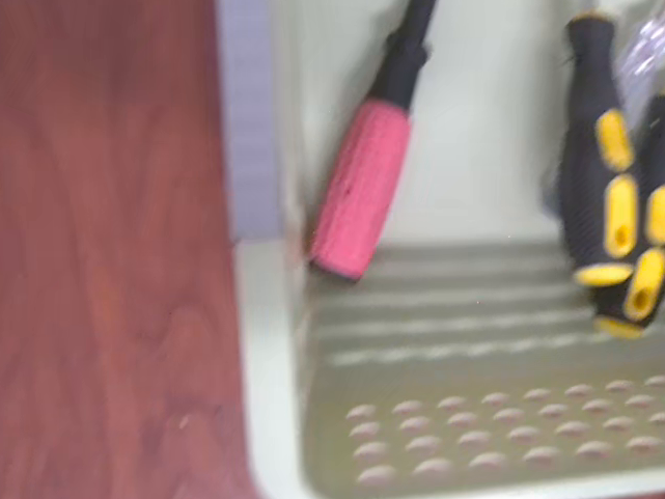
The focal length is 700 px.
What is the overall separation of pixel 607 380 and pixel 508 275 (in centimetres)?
4.9

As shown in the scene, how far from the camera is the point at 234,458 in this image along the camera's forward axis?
0.831 feet

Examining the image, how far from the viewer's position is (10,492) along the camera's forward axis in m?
0.25

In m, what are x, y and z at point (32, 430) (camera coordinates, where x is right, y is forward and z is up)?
(-0.094, 0.252, -0.054)

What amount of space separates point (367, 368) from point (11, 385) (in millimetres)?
114

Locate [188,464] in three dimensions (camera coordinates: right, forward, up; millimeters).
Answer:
(-46, 253, -67)

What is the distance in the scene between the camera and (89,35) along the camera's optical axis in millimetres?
243

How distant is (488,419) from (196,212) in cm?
11.6

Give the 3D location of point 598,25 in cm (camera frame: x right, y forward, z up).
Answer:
(8.9, 21.7, 7.0)

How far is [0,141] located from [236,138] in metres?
0.12

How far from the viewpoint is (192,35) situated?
0.796 feet

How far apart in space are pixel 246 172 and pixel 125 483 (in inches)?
5.32

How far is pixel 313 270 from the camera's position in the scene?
243mm

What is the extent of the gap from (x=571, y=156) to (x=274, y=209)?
0.342 ft

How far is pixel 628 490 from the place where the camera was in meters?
0.17

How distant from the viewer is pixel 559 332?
0.25m

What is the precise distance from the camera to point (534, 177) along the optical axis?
0.25 metres

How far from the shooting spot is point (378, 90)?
0.756ft
